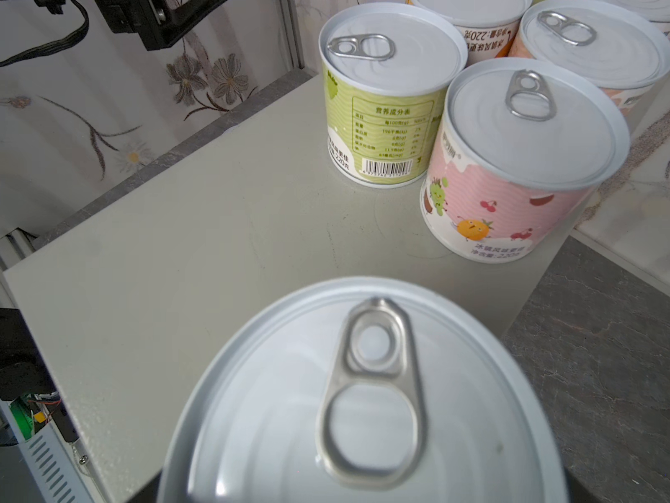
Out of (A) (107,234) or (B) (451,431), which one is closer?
(B) (451,431)

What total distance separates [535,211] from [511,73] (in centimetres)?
6.7

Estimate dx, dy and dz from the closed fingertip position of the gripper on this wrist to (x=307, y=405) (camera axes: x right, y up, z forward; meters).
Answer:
(-0.015, 0.014, -0.029)

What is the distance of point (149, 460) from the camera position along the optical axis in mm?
127

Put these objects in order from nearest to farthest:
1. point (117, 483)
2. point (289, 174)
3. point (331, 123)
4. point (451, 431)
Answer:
1. point (451, 431)
2. point (117, 483)
3. point (331, 123)
4. point (289, 174)

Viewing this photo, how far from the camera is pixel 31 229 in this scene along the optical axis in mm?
647

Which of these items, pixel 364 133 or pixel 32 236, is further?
pixel 32 236

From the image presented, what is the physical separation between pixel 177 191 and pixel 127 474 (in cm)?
13.3

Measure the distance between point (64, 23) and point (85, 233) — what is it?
563 mm

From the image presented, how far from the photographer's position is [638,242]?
48.2 cm

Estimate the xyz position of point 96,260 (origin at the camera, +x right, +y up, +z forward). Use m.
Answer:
(-0.127, -0.004, 0.168)

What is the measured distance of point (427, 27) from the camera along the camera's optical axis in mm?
146

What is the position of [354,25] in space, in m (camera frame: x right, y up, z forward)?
(0.011, 0.114, 0.148)

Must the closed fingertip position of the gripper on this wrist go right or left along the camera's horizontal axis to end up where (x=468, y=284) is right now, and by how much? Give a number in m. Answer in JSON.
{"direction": "right", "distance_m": 0.062}

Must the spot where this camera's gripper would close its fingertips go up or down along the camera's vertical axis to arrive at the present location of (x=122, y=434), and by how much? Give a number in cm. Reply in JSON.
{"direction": "down", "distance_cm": 2.4}

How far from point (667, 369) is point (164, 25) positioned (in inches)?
30.39

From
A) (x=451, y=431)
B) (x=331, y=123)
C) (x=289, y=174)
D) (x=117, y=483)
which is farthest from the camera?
(x=289, y=174)

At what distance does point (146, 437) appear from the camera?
5.12 inches

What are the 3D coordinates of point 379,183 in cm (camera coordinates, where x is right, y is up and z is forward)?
(2.9, 4.0, 17.5)

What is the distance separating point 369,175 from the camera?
17.1 centimetres

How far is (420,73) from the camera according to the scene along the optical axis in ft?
0.43

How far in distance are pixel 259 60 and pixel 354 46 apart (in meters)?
0.76

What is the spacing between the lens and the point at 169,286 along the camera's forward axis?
158 mm

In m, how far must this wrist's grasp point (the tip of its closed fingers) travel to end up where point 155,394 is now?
0.10

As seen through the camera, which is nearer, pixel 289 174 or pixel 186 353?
pixel 186 353

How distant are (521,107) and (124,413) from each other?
0.21m

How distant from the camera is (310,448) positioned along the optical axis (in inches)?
2.51
